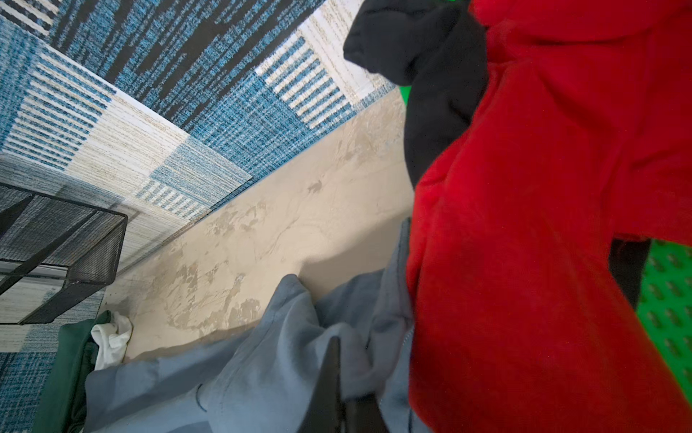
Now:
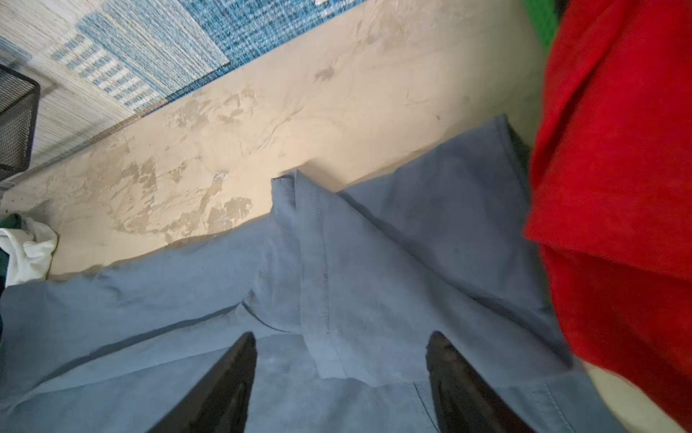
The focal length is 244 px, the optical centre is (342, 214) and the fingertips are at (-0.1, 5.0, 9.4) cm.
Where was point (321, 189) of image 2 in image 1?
[303, 294]
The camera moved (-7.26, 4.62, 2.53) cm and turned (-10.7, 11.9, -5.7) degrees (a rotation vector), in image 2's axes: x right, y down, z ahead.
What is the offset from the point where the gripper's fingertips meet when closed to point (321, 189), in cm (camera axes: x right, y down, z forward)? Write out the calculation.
In image 1: (303, 294)
Lens distortion: small
Without the rotation = (303, 294) rotated by (10.7, -11.9, 5.7) degrees = (245, 242)
Shift in x = 245 − 321 = -76 px
Pixels from centre = 245 − 342 = -97 px
Depth = (focal length × move right − pixels from centre × move ahead) / shift = (244 × (-7.26) − (-97) × 2.53) / (-76) = (-1771.44 − (-245.41)) / (-76) = -1526.03 / (-76) = 20.1 cm
Right of the camera ≈ -1.7 cm
Down from the camera ≈ -1.9 cm
Offset = (right, down, depth) − fingertips = (-1.7, -1.9, 20.1) − (-0.1, 5.0, 9.4) = (-1.6, -6.9, 10.7) cm
Is that point where the fingertips would close? no
